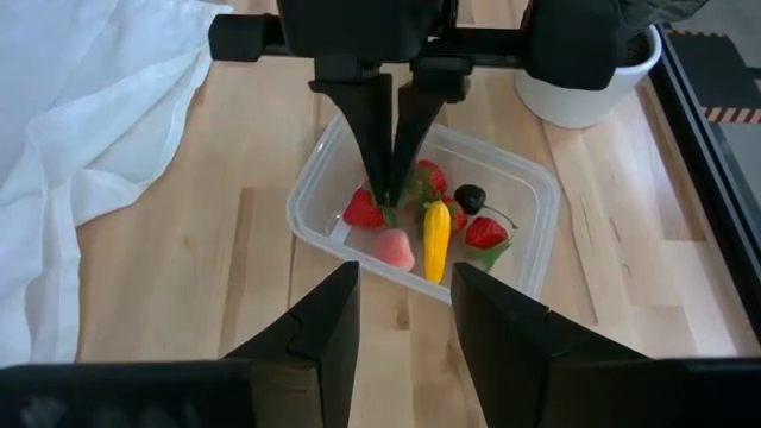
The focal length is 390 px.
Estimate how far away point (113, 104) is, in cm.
31.6
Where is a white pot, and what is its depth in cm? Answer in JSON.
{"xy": [583, 100], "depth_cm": 35.0}
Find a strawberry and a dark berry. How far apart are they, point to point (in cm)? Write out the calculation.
Strawberry: pixel (363, 212), depth: about 28.9 cm
Dark berry: pixel (470, 197), depth: about 30.5 cm
Gap in the image plane: about 8.4 cm
Depth gap = 30.5 - 28.9 = 1.6 cm
Straight-line distance = sqrt(gap in the image plane^2 + depth gap^2) = sqrt(8.4^2 + 1.6^2) = 8.6 cm
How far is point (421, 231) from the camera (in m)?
0.293
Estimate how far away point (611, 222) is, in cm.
33.3
